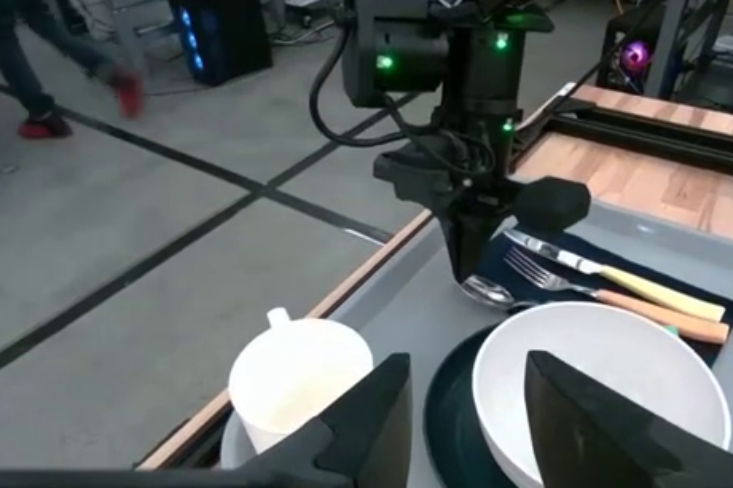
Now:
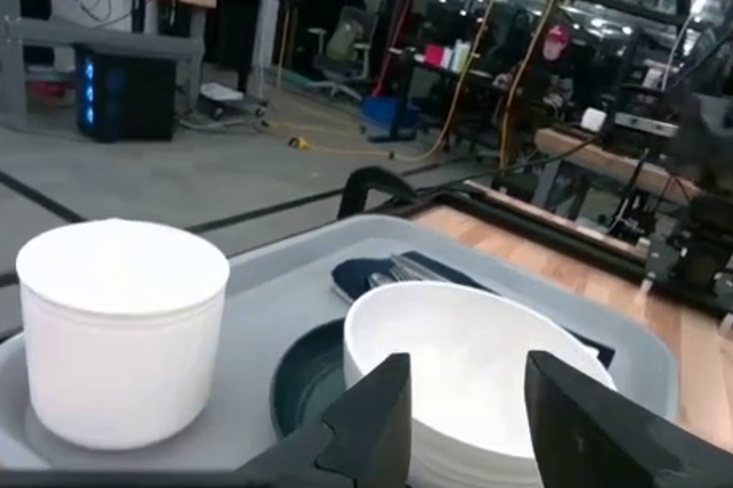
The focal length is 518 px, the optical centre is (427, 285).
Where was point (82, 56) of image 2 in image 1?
[175, 5]
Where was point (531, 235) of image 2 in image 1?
[649, 149]
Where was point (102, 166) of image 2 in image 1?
[224, 111]
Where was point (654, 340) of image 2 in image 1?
out of view
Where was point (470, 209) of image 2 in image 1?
[580, 132]
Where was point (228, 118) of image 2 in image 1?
[317, 23]
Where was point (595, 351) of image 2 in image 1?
[719, 310]
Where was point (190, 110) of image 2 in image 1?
[281, 27]
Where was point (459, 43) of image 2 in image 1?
out of view
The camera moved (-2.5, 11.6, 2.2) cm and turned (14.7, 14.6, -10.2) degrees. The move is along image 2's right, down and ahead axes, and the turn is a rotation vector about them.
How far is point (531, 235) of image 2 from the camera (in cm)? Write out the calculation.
Same point in image 1: (649, 149)
Lens distortion: small
Without the rotation = (649, 149) rotated by (-14.7, -14.6, 10.2) degrees = (509, 316)
Disparity in y = 316 - 235 = 81 px
Pixels from centre = 316 - 285 = 31 px
Depth = (focal length · move down - pixels from centre · move ahead) / disparity = (518 · 11.6 - 31 · 2.2) / 81 = (6008.8 - 68.2) / 81 = 5940.6 / 81 = 73.3 cm
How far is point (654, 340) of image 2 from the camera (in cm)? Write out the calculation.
Same point in image 1: out of view, so can't triangulate
Depth ≈ 49.9 cm
